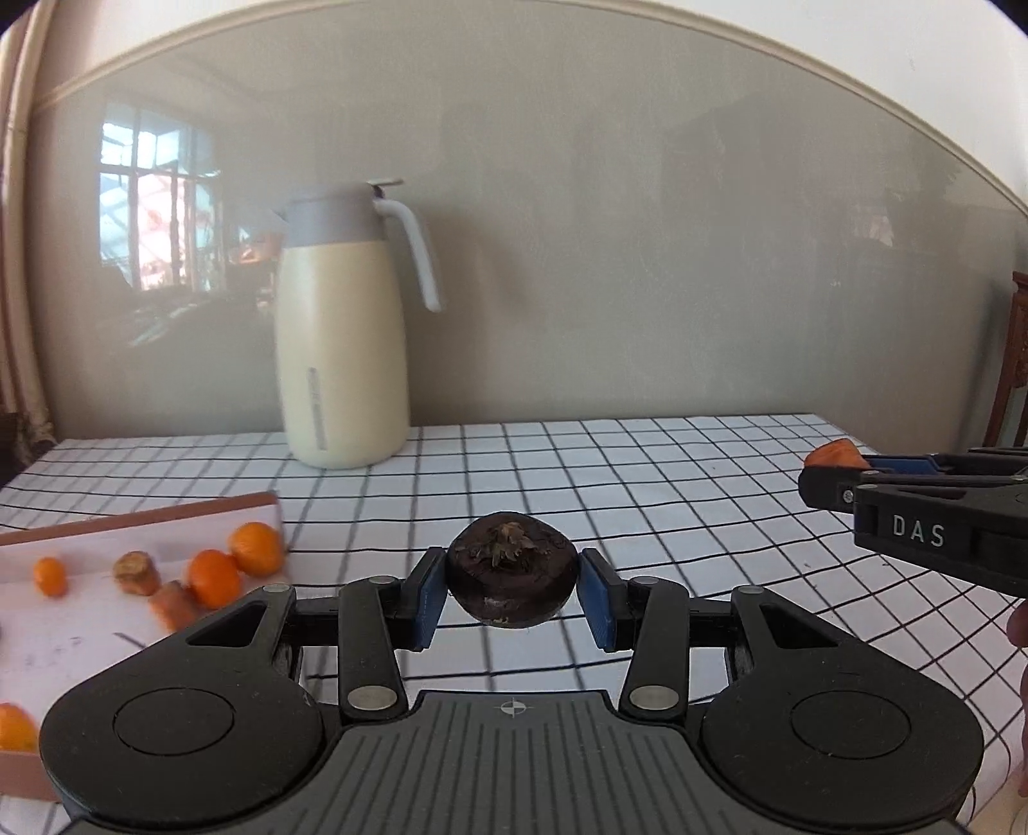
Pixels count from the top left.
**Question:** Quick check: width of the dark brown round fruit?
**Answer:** Roughly 3.8 cm.

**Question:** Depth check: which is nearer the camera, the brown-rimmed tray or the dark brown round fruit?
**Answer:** The dark brown round fruit.

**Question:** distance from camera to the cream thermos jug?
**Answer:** Roughly 40.7 cm.

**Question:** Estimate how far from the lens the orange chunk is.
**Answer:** Roughly 17.7 cm.

